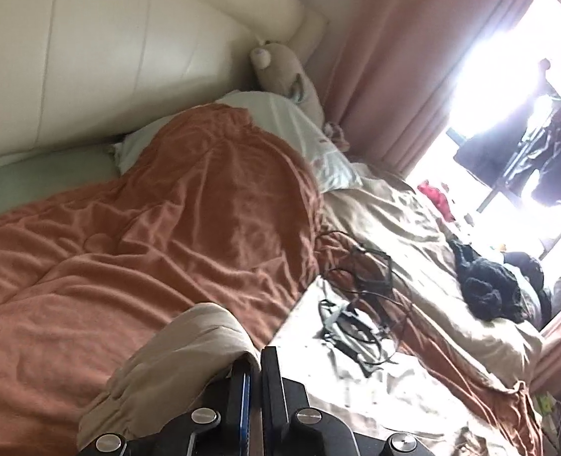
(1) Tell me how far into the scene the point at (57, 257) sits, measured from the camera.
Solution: The depth is 12.0 inches.
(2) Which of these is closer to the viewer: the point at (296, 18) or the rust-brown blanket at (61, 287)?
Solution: The nearer one is the rust-brown blanket at (61, 287).
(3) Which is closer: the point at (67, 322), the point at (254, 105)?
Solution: The point at (67, 322), by the look of it.
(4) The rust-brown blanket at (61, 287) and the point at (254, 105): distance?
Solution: I get 25.3 inches.
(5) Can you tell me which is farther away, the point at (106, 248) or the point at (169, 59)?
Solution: Farther: the point at (169, 59)
